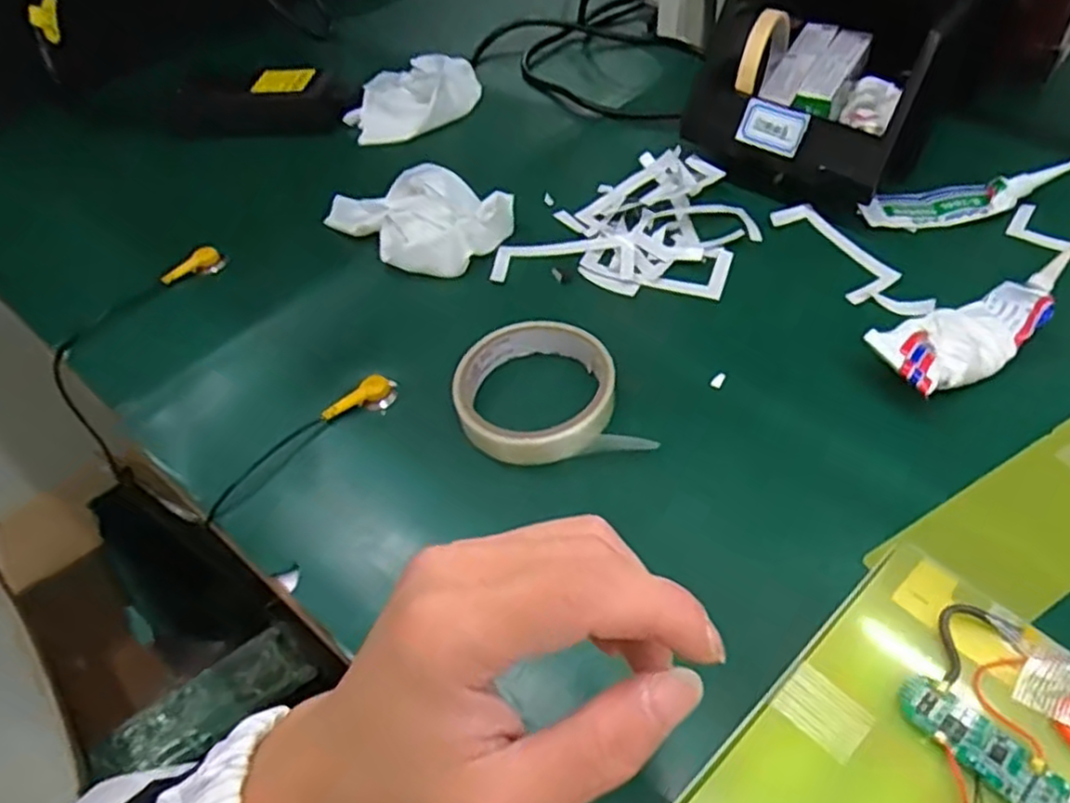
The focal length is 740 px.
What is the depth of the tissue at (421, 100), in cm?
65.9
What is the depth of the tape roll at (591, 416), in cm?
42.2
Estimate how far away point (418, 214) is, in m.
0.517
